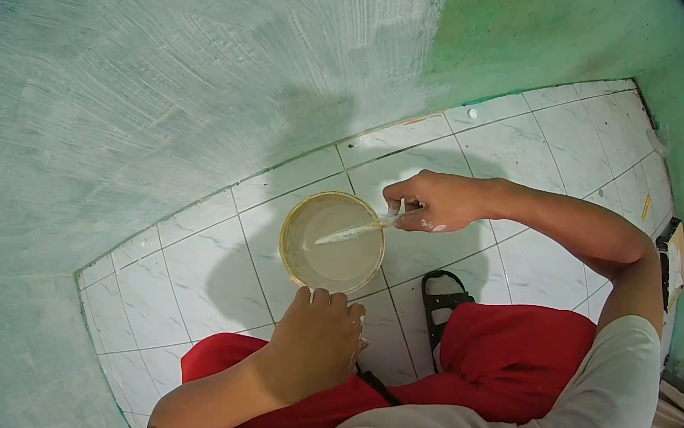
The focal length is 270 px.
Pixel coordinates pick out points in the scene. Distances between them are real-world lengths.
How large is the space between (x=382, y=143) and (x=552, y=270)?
58.4cm

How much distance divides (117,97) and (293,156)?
1.471ft

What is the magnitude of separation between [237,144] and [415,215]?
14.02 inches

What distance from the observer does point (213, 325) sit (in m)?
0.651

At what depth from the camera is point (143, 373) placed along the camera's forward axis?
2.204 ft

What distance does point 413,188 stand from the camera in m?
0.316

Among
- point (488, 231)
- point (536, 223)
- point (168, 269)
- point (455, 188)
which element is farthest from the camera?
point (168, 269)

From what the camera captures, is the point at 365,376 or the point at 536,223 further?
the point at 365,376

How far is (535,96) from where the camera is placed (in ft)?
2.049

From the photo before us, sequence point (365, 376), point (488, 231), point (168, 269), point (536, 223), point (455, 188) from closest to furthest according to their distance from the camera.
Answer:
point (536, 223) < point (455, 188) < point (365, 376) < point (488, 231) < point (168, 269)

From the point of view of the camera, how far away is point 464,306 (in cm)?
49.4

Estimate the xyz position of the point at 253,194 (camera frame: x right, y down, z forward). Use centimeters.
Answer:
(-22.6, -5.0, 66.7)

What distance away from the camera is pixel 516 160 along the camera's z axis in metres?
0.606

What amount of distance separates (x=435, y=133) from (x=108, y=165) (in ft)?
2.326

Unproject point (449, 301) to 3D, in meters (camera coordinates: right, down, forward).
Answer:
(0.241, 0.192, 0.544)

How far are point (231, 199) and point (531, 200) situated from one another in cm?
65.8

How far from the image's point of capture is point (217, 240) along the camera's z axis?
667mm

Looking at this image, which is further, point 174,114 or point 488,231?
point 488,231

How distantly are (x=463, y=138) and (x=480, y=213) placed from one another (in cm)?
43.9

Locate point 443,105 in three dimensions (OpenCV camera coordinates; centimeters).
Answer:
(26.2, -28.1, 61.9)

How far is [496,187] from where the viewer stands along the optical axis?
0.872ft

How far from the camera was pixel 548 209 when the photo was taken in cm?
22.5
